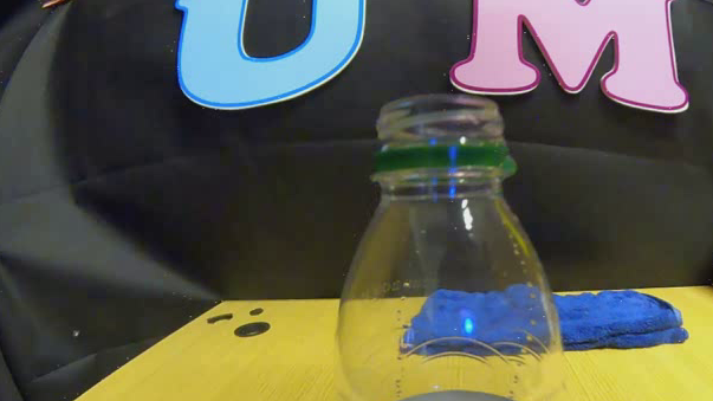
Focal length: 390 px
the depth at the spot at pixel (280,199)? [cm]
Approximately 54.9 cm.

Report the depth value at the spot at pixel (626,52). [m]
The spot at pixel (626,52) sits about 0.409 m away.

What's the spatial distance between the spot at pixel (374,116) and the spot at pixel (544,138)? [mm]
~227 mm

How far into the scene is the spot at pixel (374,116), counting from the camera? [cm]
I'd estimate 49.7 cm.

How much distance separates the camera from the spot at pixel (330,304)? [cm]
Somewhere near 55.7 cm.

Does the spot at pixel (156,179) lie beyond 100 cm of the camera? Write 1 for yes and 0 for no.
0

